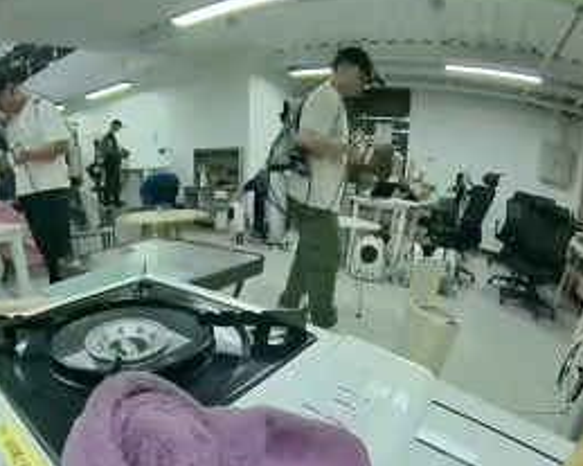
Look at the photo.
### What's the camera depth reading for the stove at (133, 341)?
Estimated at 24 cm.

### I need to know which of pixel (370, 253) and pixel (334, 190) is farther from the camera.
Looks like pixel (370, 253).

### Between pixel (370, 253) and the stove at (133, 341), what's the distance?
Estimated: 359 cm.

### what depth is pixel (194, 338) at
That's 25 cm.

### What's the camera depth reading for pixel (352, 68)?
Approximately 202 cm.

